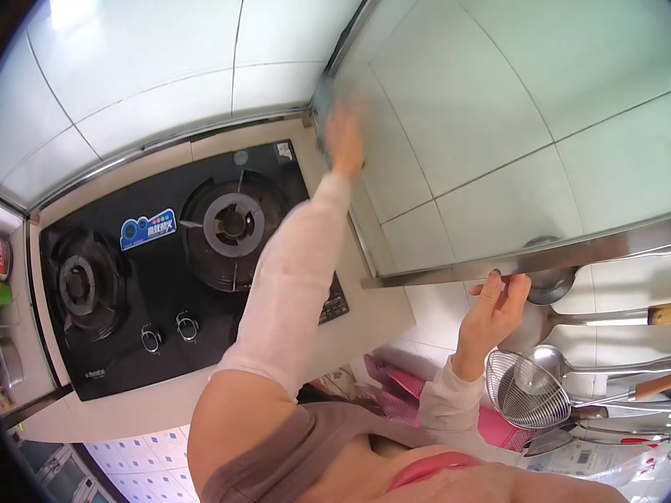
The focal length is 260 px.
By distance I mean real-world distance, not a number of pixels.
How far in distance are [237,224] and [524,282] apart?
18.76 inches

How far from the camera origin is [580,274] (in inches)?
8.66

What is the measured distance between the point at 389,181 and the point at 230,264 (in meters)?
0.347

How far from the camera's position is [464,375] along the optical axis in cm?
27.7

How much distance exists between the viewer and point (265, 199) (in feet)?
1.682

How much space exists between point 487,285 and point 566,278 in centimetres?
13.0

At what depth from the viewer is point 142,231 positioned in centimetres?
43.0

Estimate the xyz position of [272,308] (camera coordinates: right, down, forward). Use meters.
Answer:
(-0.072, 0.065, 0.286)

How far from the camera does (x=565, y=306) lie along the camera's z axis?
0.242 m

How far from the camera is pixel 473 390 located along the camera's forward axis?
0.284 m

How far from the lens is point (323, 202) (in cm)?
39.3

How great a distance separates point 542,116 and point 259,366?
423 mm

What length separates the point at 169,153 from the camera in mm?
493

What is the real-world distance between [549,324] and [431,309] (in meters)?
0.371

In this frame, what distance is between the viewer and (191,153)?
49.4cm

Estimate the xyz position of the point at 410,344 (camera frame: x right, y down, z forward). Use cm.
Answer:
(19.8, 25.2, 64.3)

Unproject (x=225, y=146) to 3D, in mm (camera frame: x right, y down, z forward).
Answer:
(-254, -237, 518)
